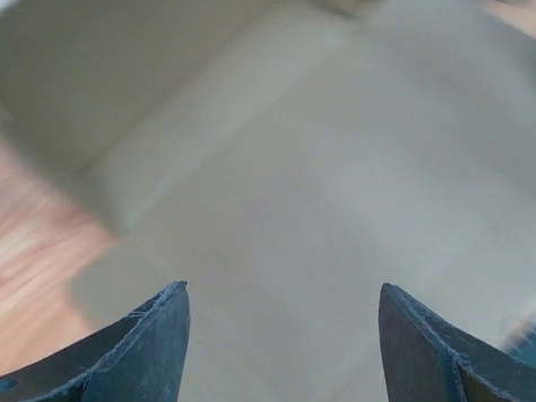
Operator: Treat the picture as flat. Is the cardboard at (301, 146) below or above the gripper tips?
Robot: above
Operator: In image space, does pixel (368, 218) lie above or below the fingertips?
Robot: above
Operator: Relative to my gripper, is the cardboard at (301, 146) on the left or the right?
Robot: right
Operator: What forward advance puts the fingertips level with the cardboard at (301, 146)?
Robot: around 8.2 inches
